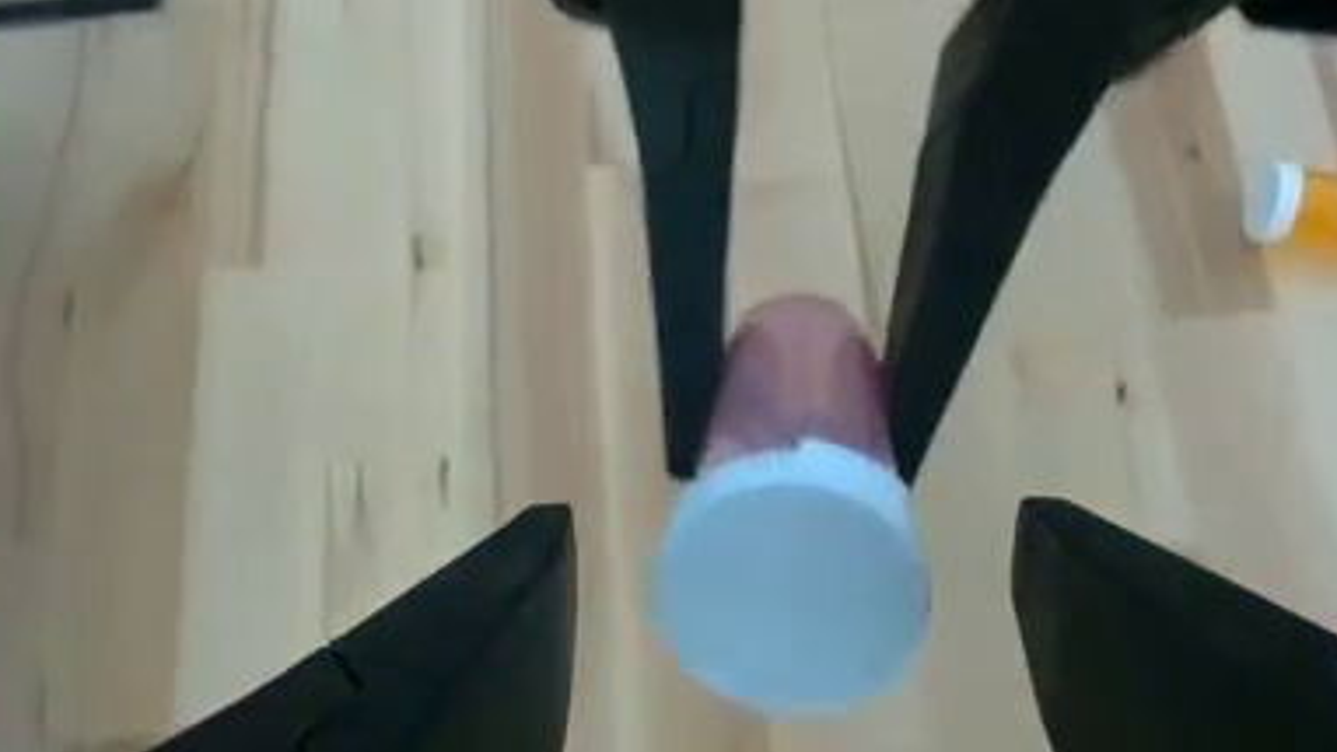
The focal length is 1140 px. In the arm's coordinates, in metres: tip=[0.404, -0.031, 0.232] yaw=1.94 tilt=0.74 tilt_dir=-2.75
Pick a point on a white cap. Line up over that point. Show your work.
White cap: pixel (789, 575)
Where the gripper would land: (795, 555)
Error right in the image ~ 0.000 m
Error up in the image ~ -0.003 m
Image right, in the arm's axes = (cos(yaw), sin(yaw)) = (cos(1.94), sin(1.94)) = (-0.361, 0.933)
Image up, in the arm's axes = (-sin(yaw), cos(yaw)) = (-0.933, -0.361)
Move = error right * image right + error up * image up = 0.000 * (-0.361, 0.933) + (-0.003) * (-0.933, -0.361) = (0.003, 0.001) m
Target = tip + move = (0.404, -0.031) + (0.003, 0.001) = (0.407, -0.030) m
Length of the move = sqrt(0.003**2 + 0.001**2) = 0.003 m
Already lined up (within 0.02 m)? 0.003 < 0.02, so yes
